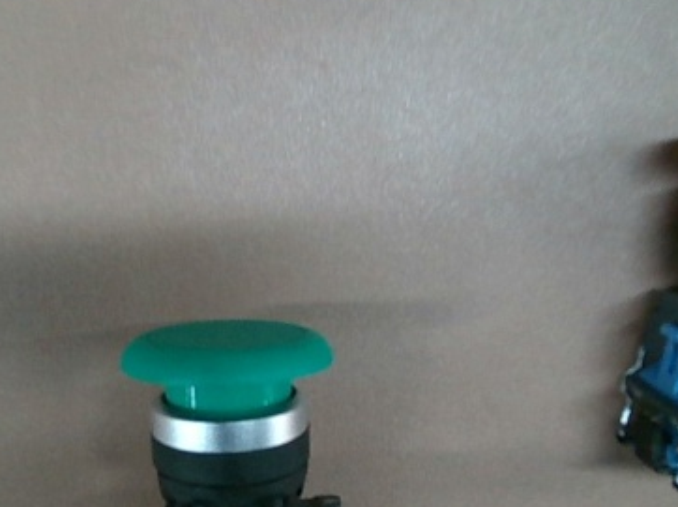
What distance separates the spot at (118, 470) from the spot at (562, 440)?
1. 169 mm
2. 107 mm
2. 107 mm
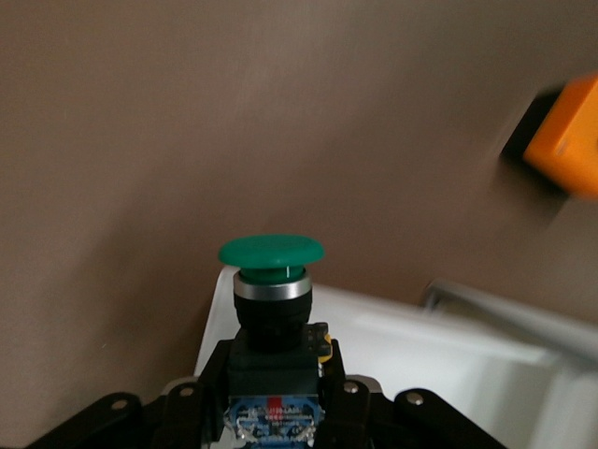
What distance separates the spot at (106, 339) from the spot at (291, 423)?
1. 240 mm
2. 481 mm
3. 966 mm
1. 240 mm
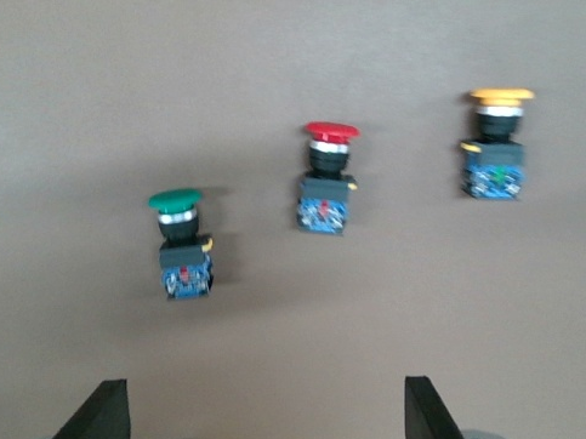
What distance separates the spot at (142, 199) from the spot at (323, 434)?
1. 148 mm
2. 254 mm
2. 254 mm
